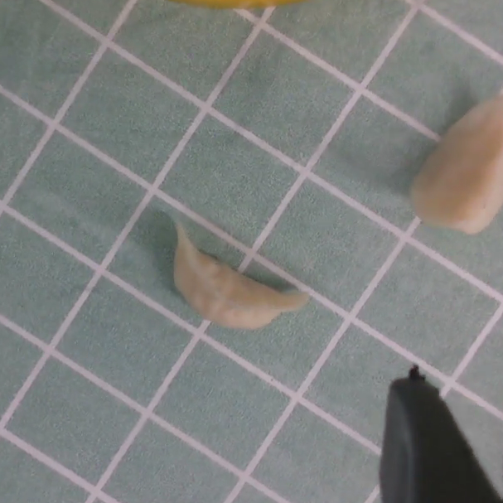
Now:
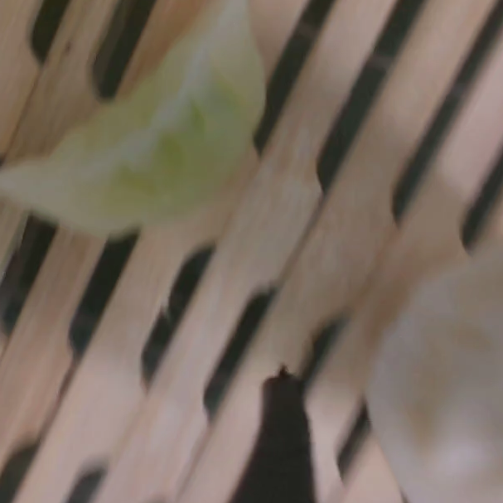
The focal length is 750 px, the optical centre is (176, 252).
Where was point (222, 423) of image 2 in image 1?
out of view
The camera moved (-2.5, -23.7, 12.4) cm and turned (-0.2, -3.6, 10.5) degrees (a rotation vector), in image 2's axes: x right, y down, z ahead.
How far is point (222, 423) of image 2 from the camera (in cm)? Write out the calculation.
Same point in image 1: out of view, so can't triangulate
Estimated depth ≈ 14.2 cm
